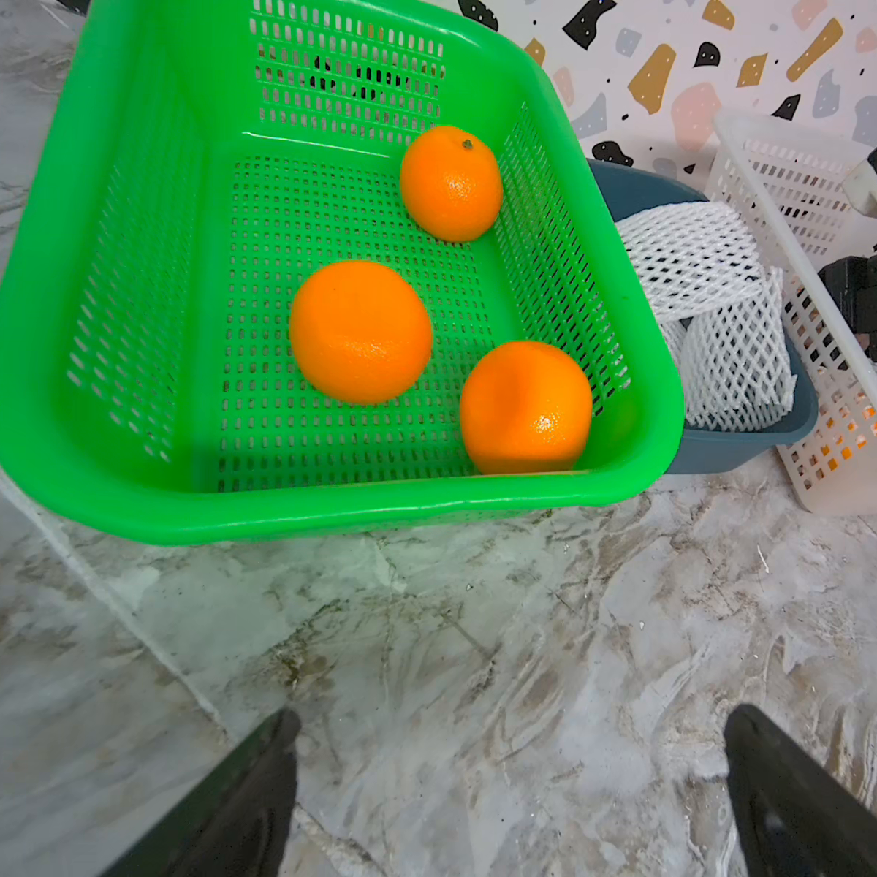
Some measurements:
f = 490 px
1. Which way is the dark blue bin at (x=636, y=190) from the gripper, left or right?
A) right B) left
A)
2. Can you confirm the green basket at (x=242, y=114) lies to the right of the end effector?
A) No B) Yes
A)
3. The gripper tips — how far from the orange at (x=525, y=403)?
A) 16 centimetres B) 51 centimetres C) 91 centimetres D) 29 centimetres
A)
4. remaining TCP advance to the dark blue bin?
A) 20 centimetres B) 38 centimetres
B)
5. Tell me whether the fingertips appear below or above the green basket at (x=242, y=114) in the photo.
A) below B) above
A)
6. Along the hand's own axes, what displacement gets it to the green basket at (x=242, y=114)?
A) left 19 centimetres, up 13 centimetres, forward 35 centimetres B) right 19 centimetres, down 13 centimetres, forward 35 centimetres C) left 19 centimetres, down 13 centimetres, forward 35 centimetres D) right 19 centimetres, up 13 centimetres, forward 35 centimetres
A)
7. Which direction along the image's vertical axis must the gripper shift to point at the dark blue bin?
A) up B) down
A)
